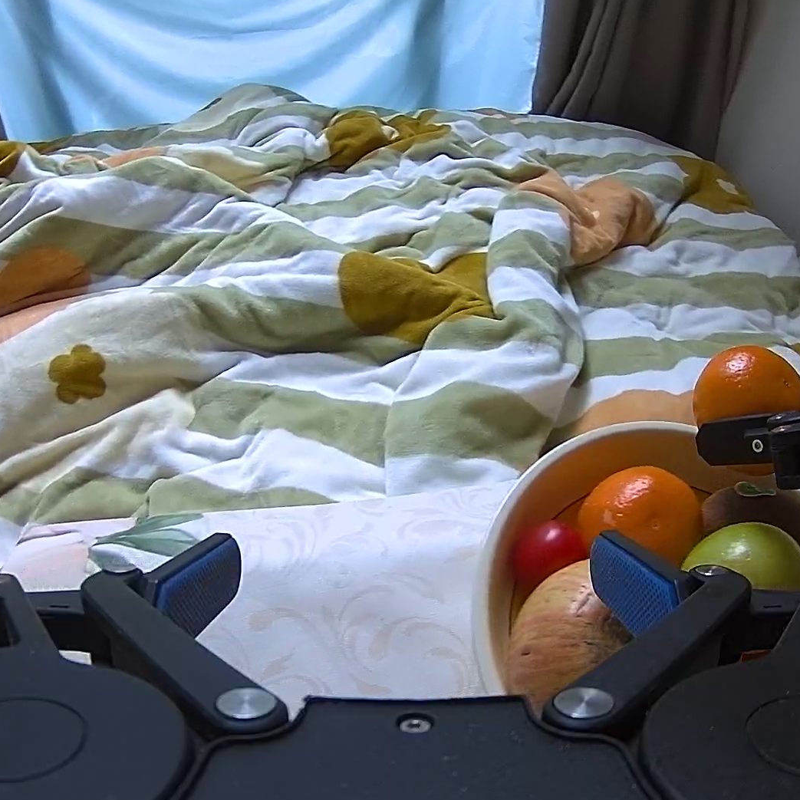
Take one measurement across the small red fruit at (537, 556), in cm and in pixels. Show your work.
Physical span: about 3.1 cm
Edges: (513, 572), (577, 531)
Apparent span = sqrt((577 - 513)^2 + (572 - 531)^2) = 76 px
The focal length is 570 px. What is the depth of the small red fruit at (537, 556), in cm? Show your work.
Distance = focal length * physical span / apparent span = 570 * 3.1 / 76 = 23.2 cm
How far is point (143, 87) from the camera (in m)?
1.04
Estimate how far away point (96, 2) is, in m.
0.86
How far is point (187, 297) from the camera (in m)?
0.56
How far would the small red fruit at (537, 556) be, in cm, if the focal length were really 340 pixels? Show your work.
Distance = focal length * physical span / apparent span = 340 * 3.1 / 76 = 13.9 cm
